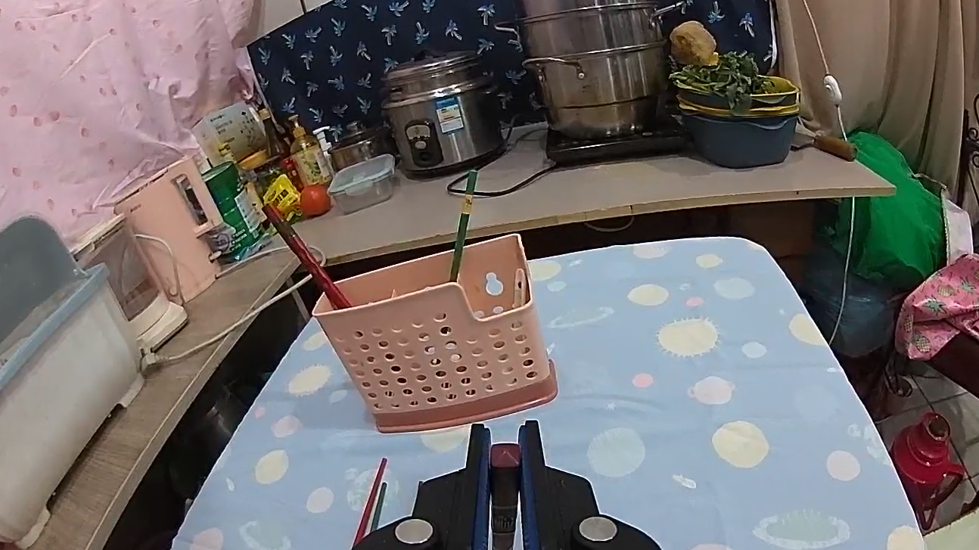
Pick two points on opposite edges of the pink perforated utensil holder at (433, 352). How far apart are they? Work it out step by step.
Actual size ≈ 16.0 cm
Opposite edges: (413, 260), (457, 425)
Size in the image = sqrt((457 - 413)^2 + (425 - 260)^2) = 171 px
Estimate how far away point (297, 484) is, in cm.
42.0
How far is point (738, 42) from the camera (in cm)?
87.5
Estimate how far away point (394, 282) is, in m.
0.43
